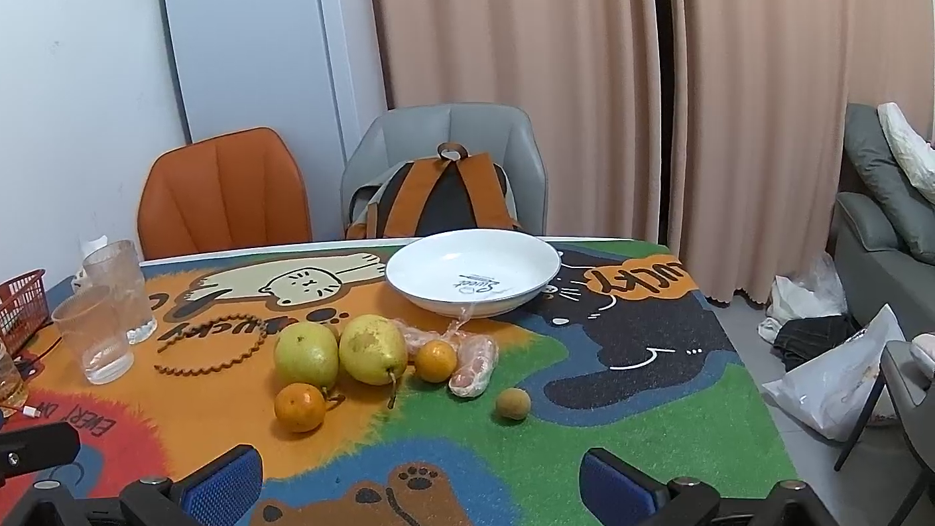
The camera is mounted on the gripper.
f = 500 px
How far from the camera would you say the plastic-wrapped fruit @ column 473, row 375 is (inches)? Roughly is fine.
about 17in
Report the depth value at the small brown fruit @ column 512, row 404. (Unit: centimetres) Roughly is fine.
about 39cm
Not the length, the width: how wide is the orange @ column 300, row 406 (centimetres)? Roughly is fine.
about 5cm
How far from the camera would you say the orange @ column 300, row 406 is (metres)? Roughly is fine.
about 0.40m
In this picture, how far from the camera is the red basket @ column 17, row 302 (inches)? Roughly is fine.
about 26in
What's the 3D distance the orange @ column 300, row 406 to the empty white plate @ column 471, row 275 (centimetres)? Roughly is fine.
about 31cm
